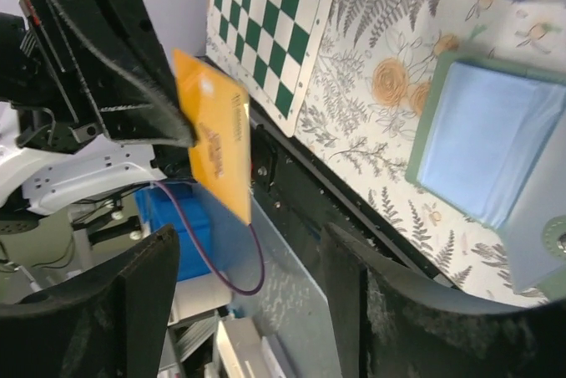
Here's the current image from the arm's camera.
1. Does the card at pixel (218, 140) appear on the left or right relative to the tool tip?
Measured against the claw, the card at pixel (218, 140) lies left.
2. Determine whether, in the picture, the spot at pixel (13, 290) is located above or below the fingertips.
In the picture, the spot at pixel (13, 290) is below the fingertips.
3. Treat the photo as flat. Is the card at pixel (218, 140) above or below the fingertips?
In the photo, the card at pixel (218, 140) is above the fingertips.
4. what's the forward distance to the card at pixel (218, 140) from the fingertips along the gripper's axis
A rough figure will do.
Depth-wise, along the approach, the card at pixel (218, 140) lies in front of the fingers by 5 cm.
